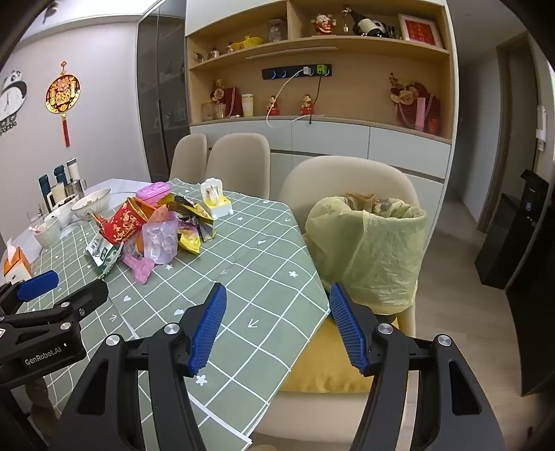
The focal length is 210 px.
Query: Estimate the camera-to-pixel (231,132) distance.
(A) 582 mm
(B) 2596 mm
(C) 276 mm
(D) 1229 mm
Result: (D) 1229 mm
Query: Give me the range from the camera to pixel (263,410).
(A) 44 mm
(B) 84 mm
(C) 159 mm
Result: (C) 159 mm
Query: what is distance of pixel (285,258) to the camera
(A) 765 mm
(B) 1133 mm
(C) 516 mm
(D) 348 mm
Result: (D) 348 mm
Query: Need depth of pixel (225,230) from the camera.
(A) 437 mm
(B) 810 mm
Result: (A) 437 mm
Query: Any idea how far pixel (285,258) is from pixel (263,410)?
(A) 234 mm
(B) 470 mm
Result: (A) 234 mm
